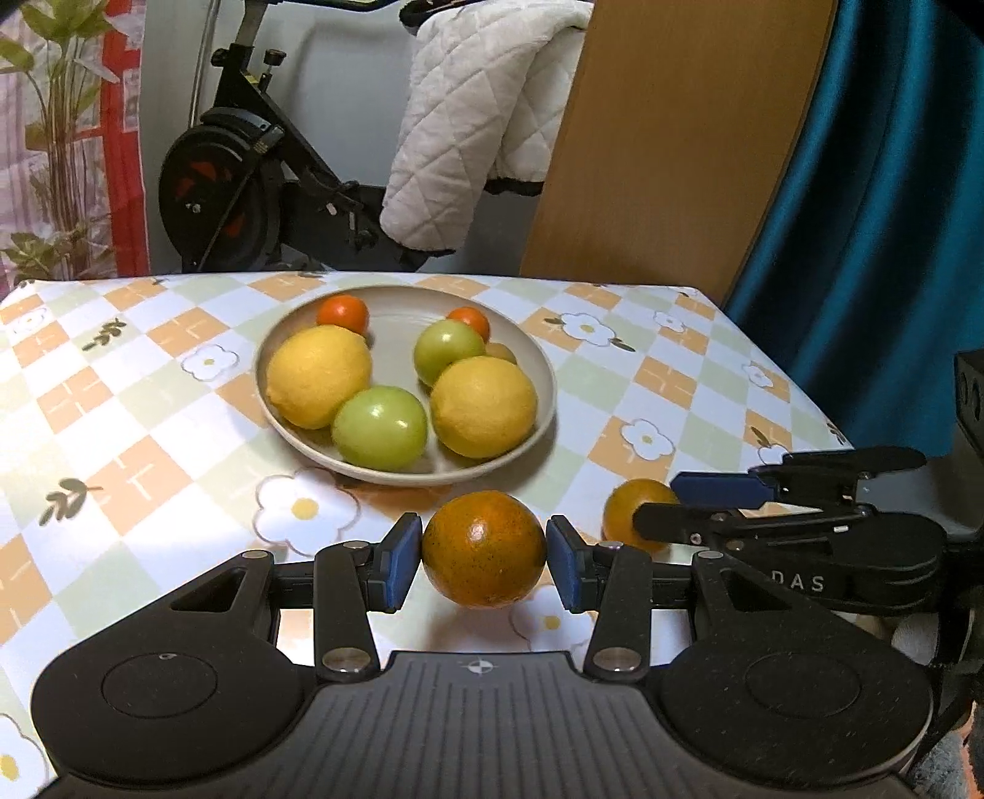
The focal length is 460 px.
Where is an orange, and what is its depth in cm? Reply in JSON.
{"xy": [483, 551], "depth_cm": 13.5}
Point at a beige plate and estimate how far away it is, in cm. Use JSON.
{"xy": [401, 311], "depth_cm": 35.7}
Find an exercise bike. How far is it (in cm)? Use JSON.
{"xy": [230, 206], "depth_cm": 96.0}
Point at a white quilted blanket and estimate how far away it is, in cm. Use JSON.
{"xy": [493, 67], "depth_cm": 56.3}
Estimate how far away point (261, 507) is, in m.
0.219
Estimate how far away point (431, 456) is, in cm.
26.3
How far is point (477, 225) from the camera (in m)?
1.233
